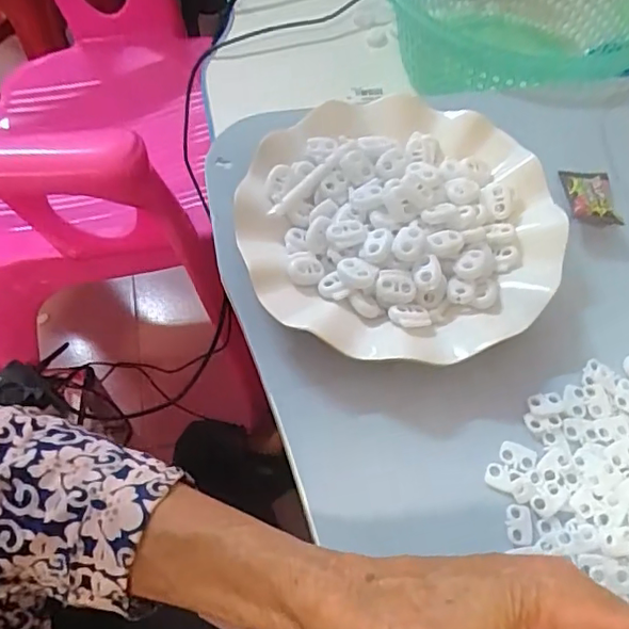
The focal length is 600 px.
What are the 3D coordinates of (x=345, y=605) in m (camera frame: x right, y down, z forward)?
(0.011, 0.102, 0.206)

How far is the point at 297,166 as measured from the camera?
358mm

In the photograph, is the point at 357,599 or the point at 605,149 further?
the point at 605,149

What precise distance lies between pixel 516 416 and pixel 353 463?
88mm

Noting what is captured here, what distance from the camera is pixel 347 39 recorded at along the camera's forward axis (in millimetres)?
610

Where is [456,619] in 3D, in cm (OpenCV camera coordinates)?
(4.6, 10.0, 18.9)

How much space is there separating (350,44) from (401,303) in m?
0.395

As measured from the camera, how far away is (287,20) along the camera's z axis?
0.598 metres

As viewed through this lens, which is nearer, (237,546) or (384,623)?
(384,623)

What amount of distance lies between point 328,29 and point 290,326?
16.41 inches

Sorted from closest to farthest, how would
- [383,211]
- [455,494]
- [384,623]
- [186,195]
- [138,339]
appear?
1. [384,623]
2. [455,494]
3. [383,211]
4. [186,195]
5. [138,339]

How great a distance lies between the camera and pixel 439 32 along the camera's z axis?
0.455 m

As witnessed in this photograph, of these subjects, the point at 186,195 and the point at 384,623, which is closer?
the point at 384,623

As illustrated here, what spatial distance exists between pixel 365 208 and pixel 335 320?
0.075 metres

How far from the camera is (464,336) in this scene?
1.004 feet

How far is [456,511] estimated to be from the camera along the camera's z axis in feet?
0.913

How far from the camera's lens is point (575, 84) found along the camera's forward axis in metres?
0.435

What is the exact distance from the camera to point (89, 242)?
2.322 feet

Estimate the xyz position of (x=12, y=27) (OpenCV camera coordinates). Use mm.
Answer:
(-646, -615, 1343)

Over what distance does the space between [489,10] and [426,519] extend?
542mm

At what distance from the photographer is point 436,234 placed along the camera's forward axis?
327mm

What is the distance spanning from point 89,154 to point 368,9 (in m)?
0.304

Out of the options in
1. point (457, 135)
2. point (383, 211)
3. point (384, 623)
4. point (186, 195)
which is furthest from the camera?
point (186, 195)
